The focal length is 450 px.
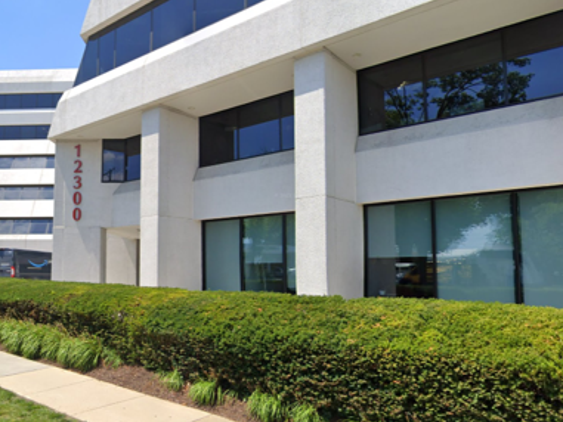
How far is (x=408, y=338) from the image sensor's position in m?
4.56

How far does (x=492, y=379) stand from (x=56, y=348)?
27.8ft

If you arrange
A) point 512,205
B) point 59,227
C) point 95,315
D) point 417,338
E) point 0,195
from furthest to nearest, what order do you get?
1. point 0,195
2. point 59,227
3. point 95,315
4. point 512,205
5. point 417,338

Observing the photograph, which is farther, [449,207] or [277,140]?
[277,140]

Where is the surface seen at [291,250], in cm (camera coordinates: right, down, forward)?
(36, 100, 1139)

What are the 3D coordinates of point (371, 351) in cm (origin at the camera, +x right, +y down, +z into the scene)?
(99, 153, 464)

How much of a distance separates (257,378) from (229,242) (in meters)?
7.40

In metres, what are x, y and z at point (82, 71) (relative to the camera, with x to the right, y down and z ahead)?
(-6.49, -4.69, 17.34)

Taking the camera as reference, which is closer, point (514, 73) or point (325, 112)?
point (514, 73)

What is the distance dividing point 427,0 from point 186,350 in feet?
23.3

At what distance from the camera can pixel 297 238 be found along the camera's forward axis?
31.0ft

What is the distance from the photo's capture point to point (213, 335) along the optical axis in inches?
253

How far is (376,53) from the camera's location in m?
9.71

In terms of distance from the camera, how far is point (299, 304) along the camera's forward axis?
6628 millimetres

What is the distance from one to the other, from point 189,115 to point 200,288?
5056 mm

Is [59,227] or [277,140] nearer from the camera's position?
[277,140]

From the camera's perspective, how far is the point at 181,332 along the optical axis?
7.01 m

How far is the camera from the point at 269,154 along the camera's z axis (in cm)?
1211

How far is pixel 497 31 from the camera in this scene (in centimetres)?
835

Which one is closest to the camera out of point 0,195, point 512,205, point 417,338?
point 417,338

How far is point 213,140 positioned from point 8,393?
8388mm

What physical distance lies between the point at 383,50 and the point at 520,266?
17.6 ft

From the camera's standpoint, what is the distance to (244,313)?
6.55 meters
